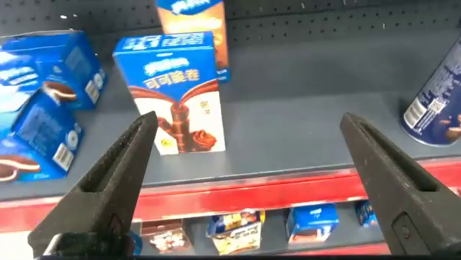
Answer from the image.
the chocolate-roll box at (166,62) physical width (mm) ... 80
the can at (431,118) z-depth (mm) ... 254
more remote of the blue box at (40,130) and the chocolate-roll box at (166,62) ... blue box
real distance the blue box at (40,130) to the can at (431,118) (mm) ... 420
